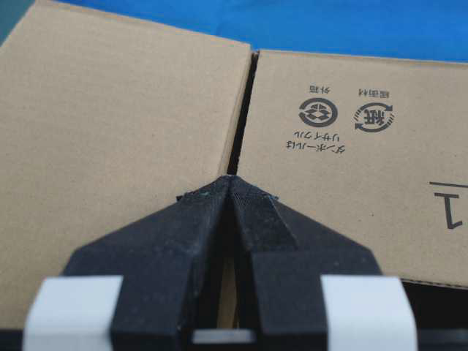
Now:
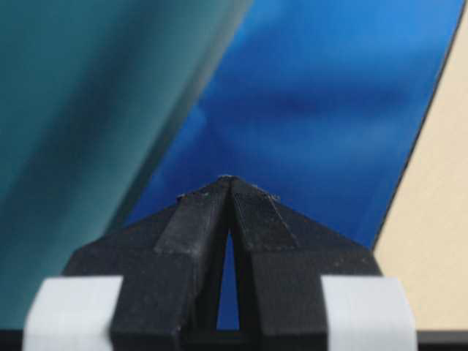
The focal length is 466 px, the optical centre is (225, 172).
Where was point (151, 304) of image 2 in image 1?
on the gripper
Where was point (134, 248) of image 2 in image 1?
on the gripper
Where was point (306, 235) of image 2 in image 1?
on the gripper
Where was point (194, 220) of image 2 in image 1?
on the gripper
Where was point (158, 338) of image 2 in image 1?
on the gripper
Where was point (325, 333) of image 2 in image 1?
on the gripper
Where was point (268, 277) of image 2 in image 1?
on the gripper
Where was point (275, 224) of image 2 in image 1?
on the gripper
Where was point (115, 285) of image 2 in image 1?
on the gripper
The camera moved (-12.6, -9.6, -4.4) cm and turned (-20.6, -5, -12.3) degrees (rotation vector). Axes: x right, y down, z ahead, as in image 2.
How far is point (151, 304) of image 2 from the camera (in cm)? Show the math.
In image 1: it moves with the camera, so can't triangulate
Depth by eye ≈ 6.7 cm
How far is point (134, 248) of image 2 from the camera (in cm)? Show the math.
In image 1: it moves with the camera, so can't triangulate
Depth by eye ≈ 8.1 cm
